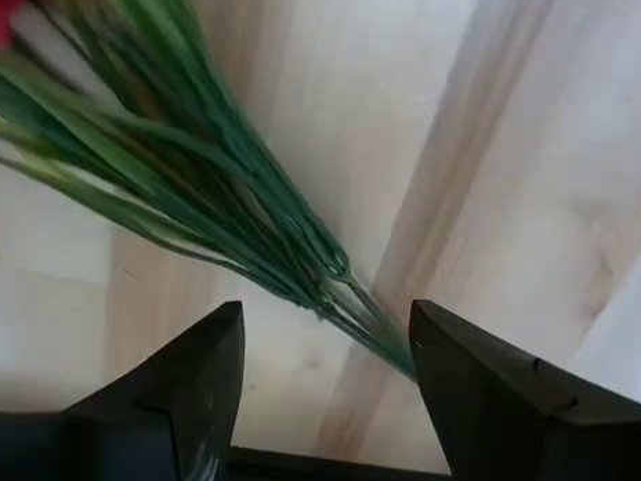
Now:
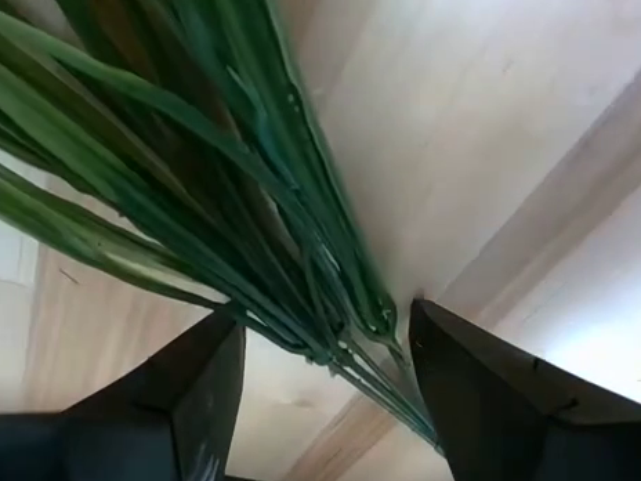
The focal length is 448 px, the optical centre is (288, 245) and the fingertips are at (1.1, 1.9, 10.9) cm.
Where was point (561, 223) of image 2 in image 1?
[445, 183]
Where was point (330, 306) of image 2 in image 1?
[305, 263]
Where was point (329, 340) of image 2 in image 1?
[311, 292]
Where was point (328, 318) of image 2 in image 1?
[307, 275]
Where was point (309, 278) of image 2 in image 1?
[286, 244]
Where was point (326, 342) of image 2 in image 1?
[306, 293]
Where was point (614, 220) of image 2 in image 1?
[479, 183]
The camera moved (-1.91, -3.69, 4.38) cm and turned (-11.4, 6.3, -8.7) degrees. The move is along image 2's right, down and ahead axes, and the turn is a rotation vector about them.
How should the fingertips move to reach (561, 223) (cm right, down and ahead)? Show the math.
In image 1: (445, 183)
Lens distortion: small
Corrected for the turn = (445, 183) rotated by (11.4, -6.3, 8.7) degrees = (411, 114)
Disparity in x = 411 - 561 = -150 px
Pixels from centre = 411 - 288 = 123 px
Depth = (focal length * move right - pixels from centre * move ahead) / disparity = (448 * (-1.91) - 123 * 4.38) / (-150) = (-855.68 - 538.74) / (-150) = -1394.42 / (-150) = 9.3 cm
Right of the camera = (x - centre x) * depth / focal length = (561 - 288) * 9.3 / 448 = 5.7 cm
Down from the camera = (y - centre y) * depth / focal length = (223 - 245) * 9.3 / 448 = -0.5 cm
From the fingertips = (right, down, depth) - fingertips = (5.7, -0.5, 9.3) - (1.1, 1.9, 10.9) = (4.6, -2.4, -1.6) cm
If I closed now, would that point be between the fingertips? no
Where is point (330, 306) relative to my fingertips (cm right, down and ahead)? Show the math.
In image 1: (305, 263)
Lens distortion: small
Corrected for the turn = (305, 263) rotated by (11.4, -6.3, 8.7) degrees = (260, 172)
Disparity in y = 172 - 306 = -134 px
Pixels from centre = 172 - 245 = -73 px
Depth = (focal length * move down - pixels from centre * move ahead) / disparity = (448 * (-3.69) - (-73) * 4.38) / (-134) = (-1653.12 - (-319.74)) / (-134) = -1333.38 / (-134) = 10.0 cm
Right of the camera = (x - centre x) * depth / focal length = (330 - 288) * 10.0 / 448 = 0.9 cm
Down from the camera = (y - centre y) * depth / focal length = (306 - 245) * 10.0 / 448 = 1.4 cm
From the fingertips = (right, down, depth) - fingertips = (0.9, 1.4, 10.0) - (1.1, 1.9, 10.9) = (-0.2, -0.5, -0.9) cm
If I closed now, would that point be between the fingertips? yes
